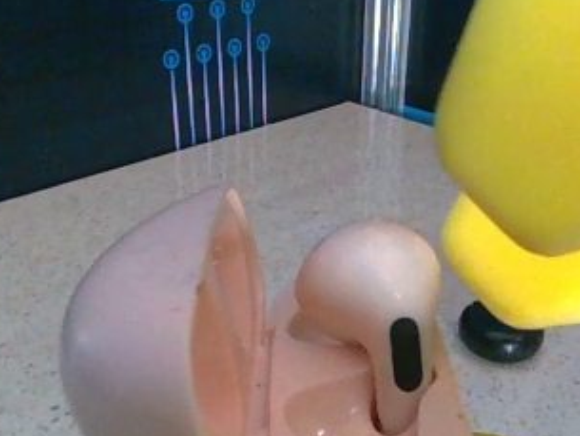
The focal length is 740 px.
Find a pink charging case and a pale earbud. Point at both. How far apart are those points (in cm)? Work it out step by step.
Pink charging case: at (204, 395), depth ≈ 6.2 cm
Pale earbud: at (369, 280), depth ≈ 7.7 cm
Difference across the image ≈ 1.6 cm
Depth difference = 7.7 − 6.2 = 1.5 cm
Distance = √(difference across the image² + depth difference²) = √(1.6² + 1.5²) = 2.2 cm
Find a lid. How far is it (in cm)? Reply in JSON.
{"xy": [166, 317], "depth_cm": 6.3}
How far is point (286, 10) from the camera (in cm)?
76.0
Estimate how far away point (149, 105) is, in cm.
66.6
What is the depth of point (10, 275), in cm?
48.1
